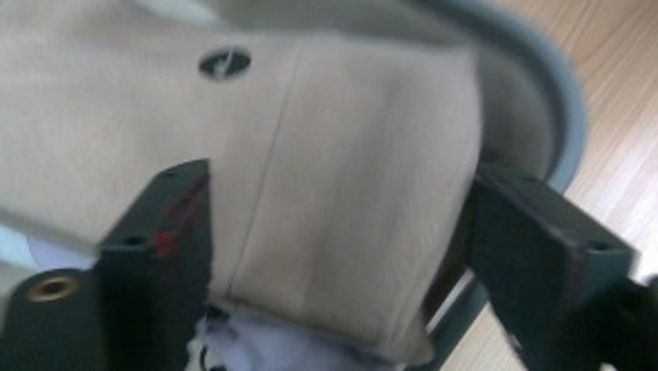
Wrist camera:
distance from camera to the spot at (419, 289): 9.9 cm
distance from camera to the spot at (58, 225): 11.8 cm
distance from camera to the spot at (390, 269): 9.9 cm
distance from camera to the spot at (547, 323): 7.7 cm
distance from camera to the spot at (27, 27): 15.5 cm
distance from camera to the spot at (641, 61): 23.5 cm
